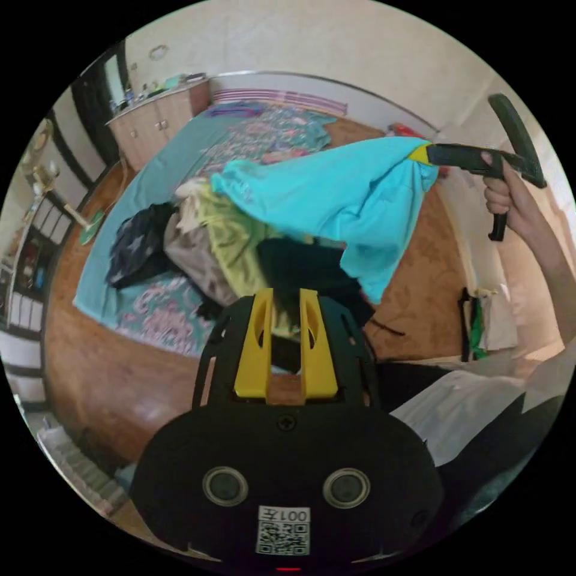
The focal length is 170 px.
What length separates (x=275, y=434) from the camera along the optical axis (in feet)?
0.141
